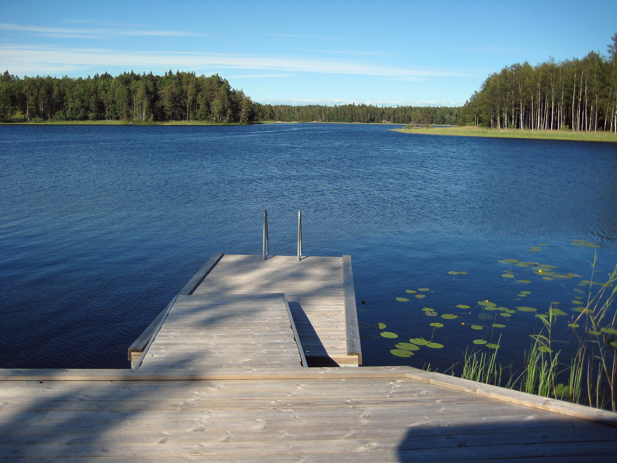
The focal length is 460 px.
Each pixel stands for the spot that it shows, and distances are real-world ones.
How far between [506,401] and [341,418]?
1128mm

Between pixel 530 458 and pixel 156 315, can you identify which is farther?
pixel 156 315

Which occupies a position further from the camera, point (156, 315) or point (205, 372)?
point (156, 315)

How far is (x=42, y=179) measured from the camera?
21.0m

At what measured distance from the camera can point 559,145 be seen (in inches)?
1689

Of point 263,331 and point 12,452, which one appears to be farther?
point 263,331

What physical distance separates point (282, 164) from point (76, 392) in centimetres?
2735

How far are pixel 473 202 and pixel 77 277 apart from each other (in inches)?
556

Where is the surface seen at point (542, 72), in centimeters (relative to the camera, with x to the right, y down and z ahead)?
(3083, -2096, 6006)

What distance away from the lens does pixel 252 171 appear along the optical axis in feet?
84.3

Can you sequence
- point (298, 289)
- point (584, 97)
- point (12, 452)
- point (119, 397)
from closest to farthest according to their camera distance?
point (12, 452)
point (119, 397)
point (298, 289)
point (584, 97)

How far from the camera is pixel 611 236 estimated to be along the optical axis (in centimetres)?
1240

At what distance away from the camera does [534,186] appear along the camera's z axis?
2162 cm

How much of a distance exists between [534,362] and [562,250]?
7.02 metres

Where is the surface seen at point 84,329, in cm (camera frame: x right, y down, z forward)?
(-336, 146, 682)

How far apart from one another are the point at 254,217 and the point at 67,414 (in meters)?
11.4

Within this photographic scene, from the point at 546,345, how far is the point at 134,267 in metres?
7.60

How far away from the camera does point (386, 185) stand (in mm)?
21562

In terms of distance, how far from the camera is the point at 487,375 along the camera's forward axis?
16.6 feet

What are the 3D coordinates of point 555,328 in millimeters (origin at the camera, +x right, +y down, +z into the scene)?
(3644, 1428, 6742)

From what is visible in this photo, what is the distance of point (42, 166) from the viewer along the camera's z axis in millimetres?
25812

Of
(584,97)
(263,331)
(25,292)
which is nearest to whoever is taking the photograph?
(263,331)

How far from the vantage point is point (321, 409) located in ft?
9.41
